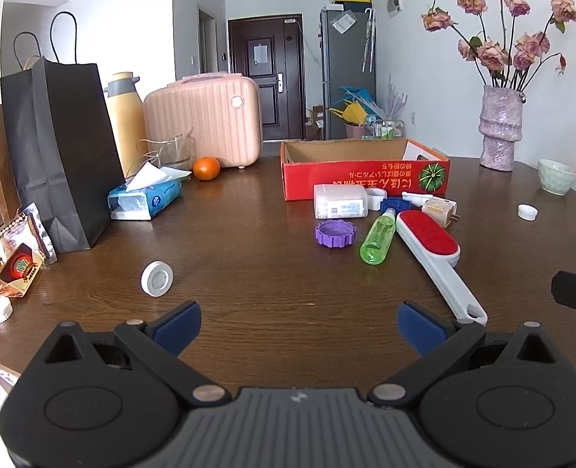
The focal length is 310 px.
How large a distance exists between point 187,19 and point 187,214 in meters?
3.215

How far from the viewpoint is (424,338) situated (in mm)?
109

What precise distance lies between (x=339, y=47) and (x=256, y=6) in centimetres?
222.6

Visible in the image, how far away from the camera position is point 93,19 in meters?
2.184

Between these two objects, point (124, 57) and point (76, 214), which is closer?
point (76, 214)

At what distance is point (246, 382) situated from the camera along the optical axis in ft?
0.750

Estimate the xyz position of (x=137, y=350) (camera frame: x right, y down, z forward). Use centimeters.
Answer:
(-4.2, 3.2, 7.4)

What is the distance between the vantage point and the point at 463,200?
53.0 cm

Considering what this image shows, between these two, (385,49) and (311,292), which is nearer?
(311,292)

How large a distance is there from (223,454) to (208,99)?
2.508ft

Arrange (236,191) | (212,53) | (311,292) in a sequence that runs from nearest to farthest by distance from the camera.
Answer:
(311,292) → (236,191) → (212,53)

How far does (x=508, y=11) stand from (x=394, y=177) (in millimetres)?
951

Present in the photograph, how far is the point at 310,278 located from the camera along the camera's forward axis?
0.351 meters

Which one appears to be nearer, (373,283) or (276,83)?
(373,283)

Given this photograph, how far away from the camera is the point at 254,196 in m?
0.594

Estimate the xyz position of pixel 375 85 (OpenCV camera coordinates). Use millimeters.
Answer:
(926, -1589, 2950)

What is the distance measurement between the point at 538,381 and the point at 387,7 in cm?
288.9

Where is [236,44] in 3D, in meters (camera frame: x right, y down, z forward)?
(-0.845, -3.013, 4.236)

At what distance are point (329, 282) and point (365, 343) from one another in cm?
9.7

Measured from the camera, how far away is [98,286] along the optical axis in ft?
1.150

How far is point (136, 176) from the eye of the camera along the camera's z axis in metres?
0.501

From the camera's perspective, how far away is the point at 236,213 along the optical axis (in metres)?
0.528

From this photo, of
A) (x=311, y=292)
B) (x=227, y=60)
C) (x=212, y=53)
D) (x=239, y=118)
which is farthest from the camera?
(x=227, y=60)
